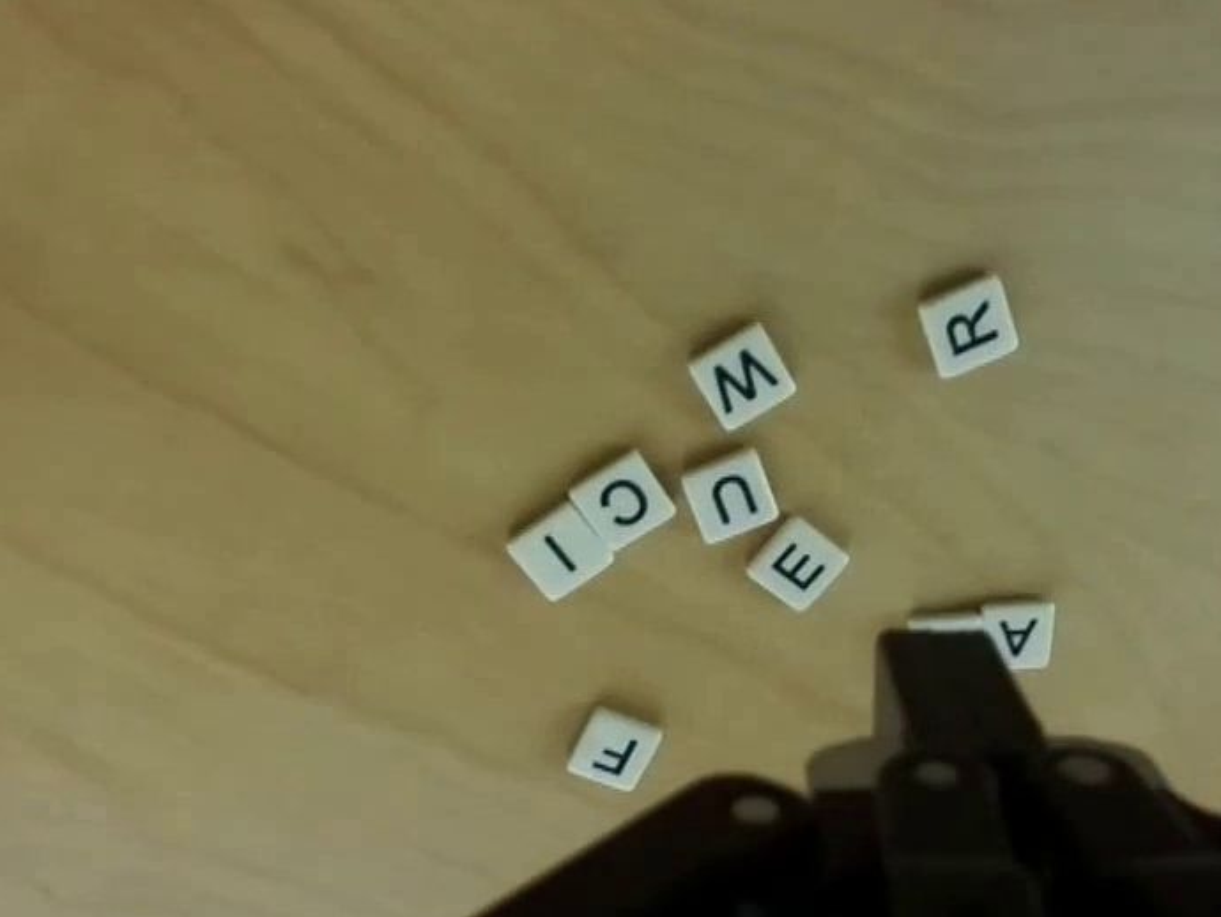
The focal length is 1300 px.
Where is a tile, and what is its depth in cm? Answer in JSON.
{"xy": [963, 317], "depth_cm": 29.0}
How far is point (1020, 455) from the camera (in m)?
0.310
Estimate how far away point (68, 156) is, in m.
0.259
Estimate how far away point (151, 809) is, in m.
0.320
